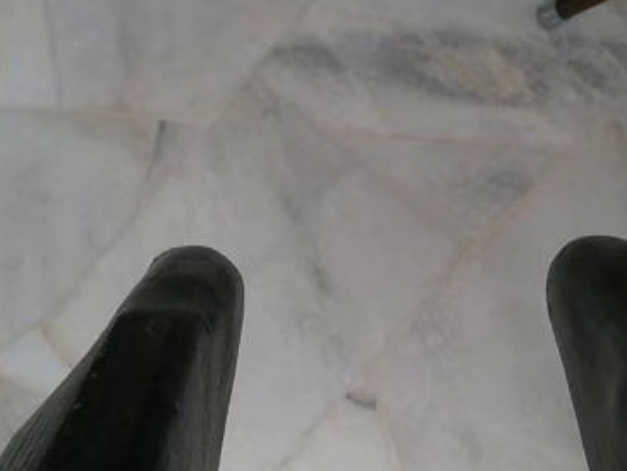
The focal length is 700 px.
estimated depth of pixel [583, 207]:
65.0 centimeters
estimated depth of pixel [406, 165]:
71.2 centimeters
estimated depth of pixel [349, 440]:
68.5 centimeters
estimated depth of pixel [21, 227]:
86.1 centimeters
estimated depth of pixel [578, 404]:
9.0 centimeters
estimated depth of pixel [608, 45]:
66.8 centimeters
